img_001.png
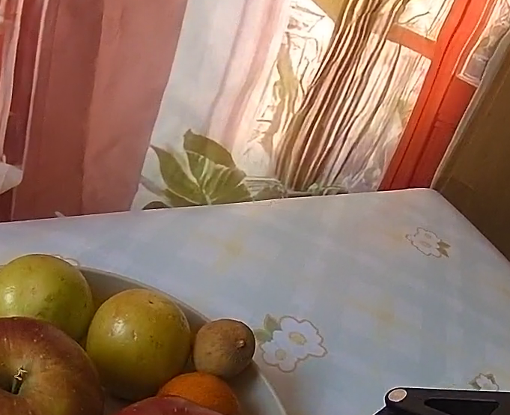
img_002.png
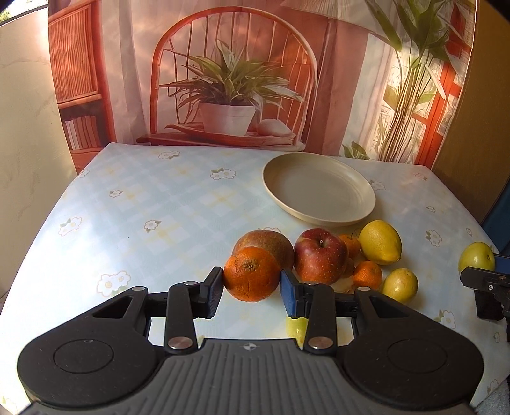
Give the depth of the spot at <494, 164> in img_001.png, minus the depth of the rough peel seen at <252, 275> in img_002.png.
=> 52.9 cm.
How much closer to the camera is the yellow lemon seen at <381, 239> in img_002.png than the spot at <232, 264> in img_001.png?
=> 8.0 cm.
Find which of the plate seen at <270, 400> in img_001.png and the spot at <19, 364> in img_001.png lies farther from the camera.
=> The plate seen at <270, 400> in img_001.png.
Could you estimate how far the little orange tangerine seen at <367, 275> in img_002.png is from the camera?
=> Around 24.4 cm.
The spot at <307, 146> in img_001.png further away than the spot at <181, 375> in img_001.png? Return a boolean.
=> True
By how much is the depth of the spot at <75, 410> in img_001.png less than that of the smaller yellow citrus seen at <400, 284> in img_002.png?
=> 6.0 cm.
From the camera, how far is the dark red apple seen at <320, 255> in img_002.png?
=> Around 22.8 cm.
